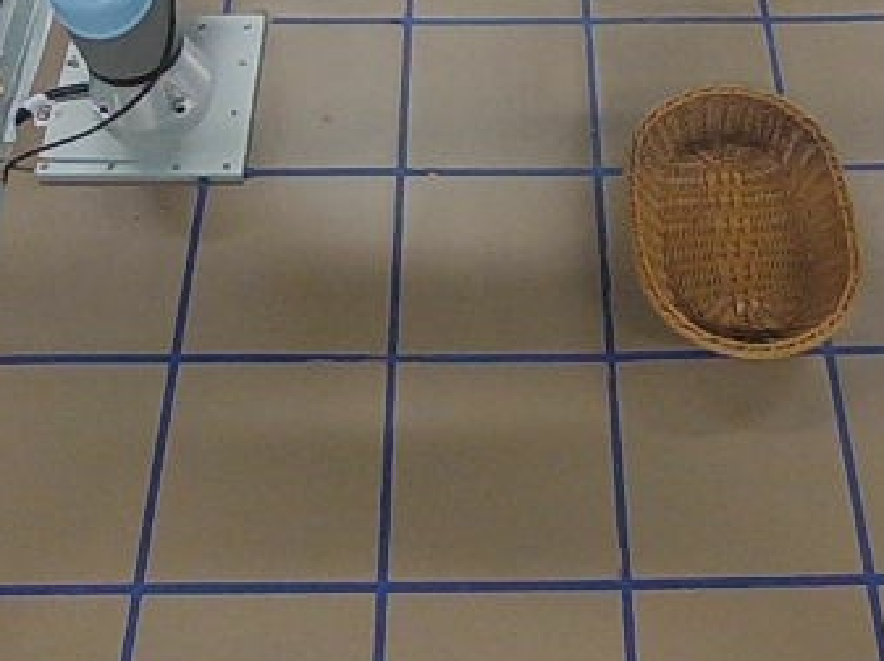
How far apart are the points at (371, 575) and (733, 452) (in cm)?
39.1
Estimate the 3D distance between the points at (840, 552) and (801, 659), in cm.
11.1
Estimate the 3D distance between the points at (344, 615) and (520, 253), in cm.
43.2
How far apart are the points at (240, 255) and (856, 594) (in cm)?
75.1
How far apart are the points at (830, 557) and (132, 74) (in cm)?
91.4
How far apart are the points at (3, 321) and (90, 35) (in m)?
0.338
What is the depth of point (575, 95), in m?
1.234
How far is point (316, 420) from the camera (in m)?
1.028
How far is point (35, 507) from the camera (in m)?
0.985
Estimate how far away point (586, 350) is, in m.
1.066
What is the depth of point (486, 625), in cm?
92.9
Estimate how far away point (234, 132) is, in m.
1.197
